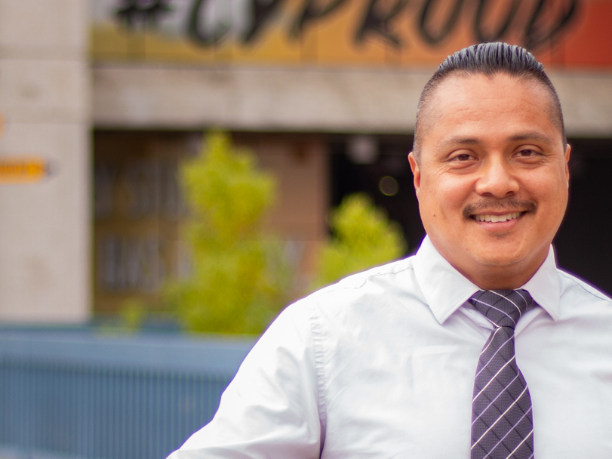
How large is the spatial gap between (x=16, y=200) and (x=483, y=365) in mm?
24671

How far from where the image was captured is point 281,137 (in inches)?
1238

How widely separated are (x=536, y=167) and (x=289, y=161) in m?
28.8

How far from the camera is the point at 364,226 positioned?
16105mm

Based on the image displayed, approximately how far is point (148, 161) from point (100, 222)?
4.40ft

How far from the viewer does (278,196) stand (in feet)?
102

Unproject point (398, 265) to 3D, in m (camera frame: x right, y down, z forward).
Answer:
(0.14, 0.06, 2.74)

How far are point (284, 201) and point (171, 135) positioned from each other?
94.3 inches

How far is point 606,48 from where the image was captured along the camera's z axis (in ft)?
108

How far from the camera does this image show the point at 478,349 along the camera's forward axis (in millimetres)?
2623

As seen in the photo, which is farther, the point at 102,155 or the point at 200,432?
the point at 102,155

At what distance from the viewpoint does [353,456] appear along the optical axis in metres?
2.53

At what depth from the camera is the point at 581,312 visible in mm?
2703

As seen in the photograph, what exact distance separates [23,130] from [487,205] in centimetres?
2476

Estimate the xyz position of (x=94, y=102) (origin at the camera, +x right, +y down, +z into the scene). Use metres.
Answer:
(-3.53, -2.13, 29.22)

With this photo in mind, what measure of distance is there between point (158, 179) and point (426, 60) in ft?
17.7

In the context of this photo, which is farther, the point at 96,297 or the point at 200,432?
the point at 96,297

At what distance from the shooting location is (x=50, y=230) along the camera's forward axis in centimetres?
2692

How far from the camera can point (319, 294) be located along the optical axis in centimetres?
264

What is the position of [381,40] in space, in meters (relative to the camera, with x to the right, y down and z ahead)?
(1.33, -3.36, 31.72)
